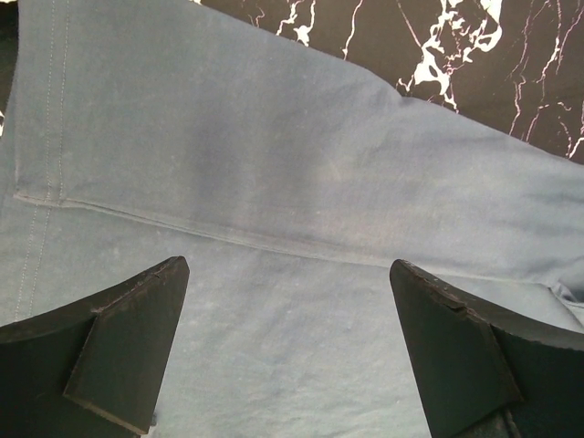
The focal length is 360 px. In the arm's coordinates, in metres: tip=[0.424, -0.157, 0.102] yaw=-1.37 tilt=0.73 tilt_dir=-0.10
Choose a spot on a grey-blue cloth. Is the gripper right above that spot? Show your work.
Grey-blue cloth: pixel (171, 130)
Where the gripper would land: (255, 228)
Offset right in the image ≈ -0.051 m
Offset up in the image ≈ 0.061 m
Image right, in the arm's axes = (cos(yaw), sin(yaw)) = (cos(-1.37), sin(-1.37)) = (0.199, -0.980)
Image up, in the arm's axes = (-sin(yaw), cos(yaw)) = (0.980, 0.199)
Move = offset right × image right + offset up × image up = -0.051 × (0.199, -0.980) + 0.061 × (0.980, 0.199) = (0.050, 0.062) m
Target = tip + move = (0.424, -0.157) + (0.050, 0.062) = (0.474, -0.095) m
Length of the move = √(0.050² + 0.062²) = 0.080 m
Lined up (within 0.02 m)? 0.080 ≥ 0.02, so no
